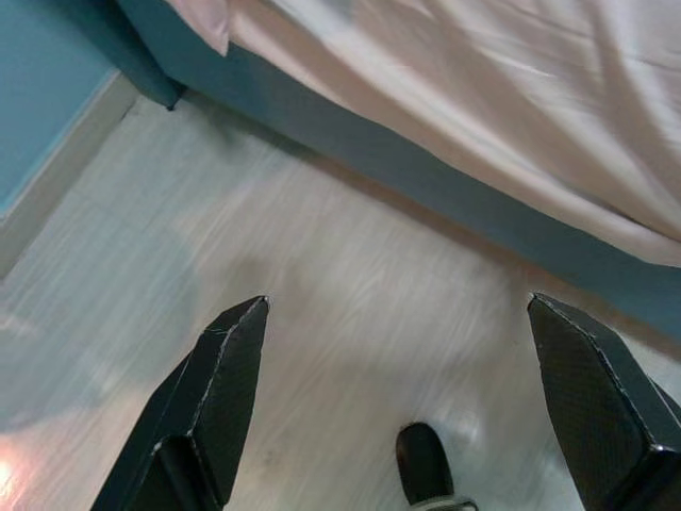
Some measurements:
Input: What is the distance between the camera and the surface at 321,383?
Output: Roughly 64.6 centimetres from the viewpoint.
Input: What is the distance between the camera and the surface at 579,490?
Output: Roughly 8.2 centimetres from the viewpoint.
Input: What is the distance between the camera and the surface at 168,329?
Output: Roughly 68.2 centimetres from the viewpoint.
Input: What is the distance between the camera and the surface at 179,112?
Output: Roughly 78.3 centimetres from the viewpoint.
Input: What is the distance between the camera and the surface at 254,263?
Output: Roughly 69.6 centimetres from the viewpoint.
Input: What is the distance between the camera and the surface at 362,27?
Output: Roughly 31.7 centimetres from the viewpoint.
